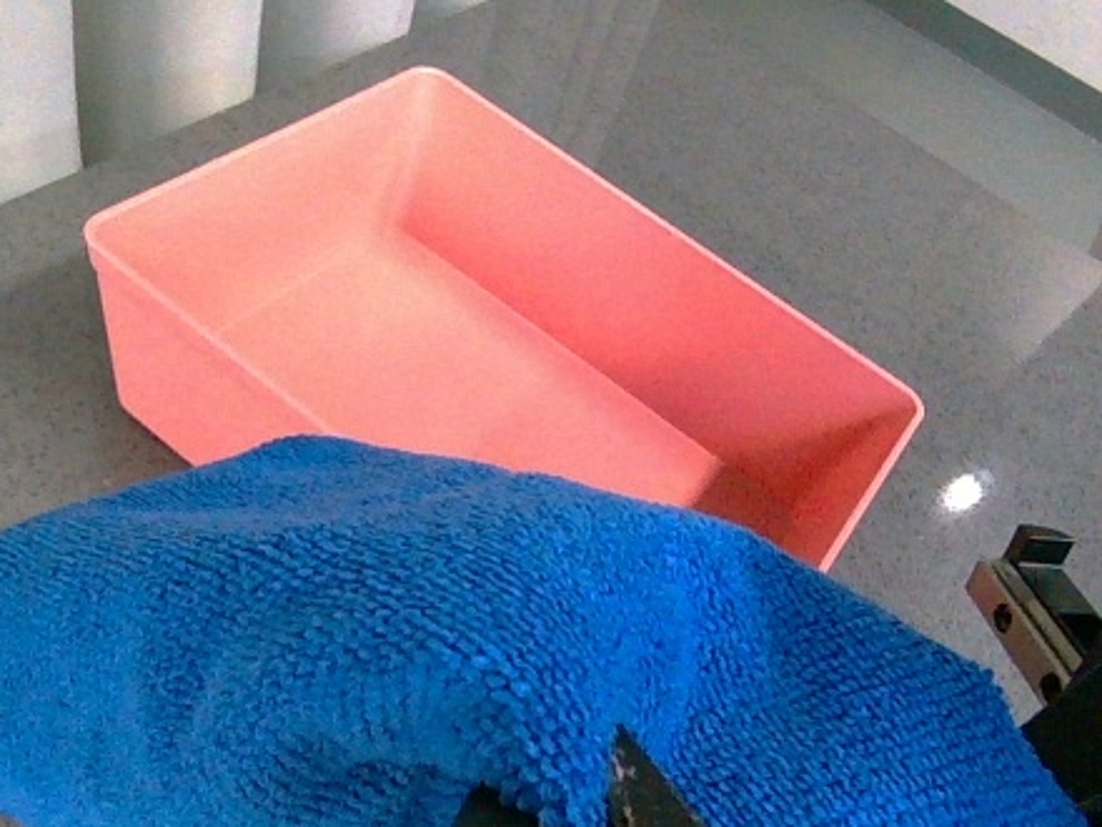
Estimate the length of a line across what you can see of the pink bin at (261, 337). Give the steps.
Actual span ~ 36.6 cm
Opposite edges: (86, 229), (862, 356)
Span in the image = sqrt((862 - 86)**2 + (356 - 229)**2) = 786 px
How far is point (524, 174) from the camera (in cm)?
54.2
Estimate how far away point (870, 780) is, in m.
0.116
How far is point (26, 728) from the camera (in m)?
0.141
